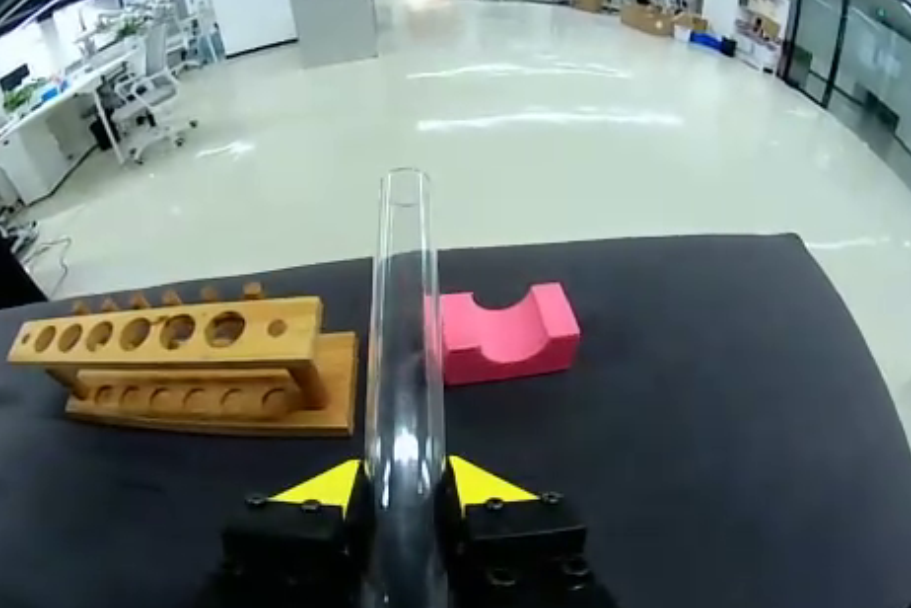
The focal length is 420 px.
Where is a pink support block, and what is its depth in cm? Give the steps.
Position in the image: (531, 336)
Opposite edges: (506, 307), (514, 378)
Apparent size = sqrt((514 - 506)**2 + (378 - 307)**2) = 71 px
Actual size ~ 4.5 cm
Distance from the camera = focal length * actual size / apparent size = 420 * 4.5 / 71 = 26.6 cm
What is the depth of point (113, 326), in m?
0.194
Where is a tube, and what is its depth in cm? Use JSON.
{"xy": [405, 587], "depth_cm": 9.6}
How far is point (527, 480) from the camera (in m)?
0.211
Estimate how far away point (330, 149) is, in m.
2.118
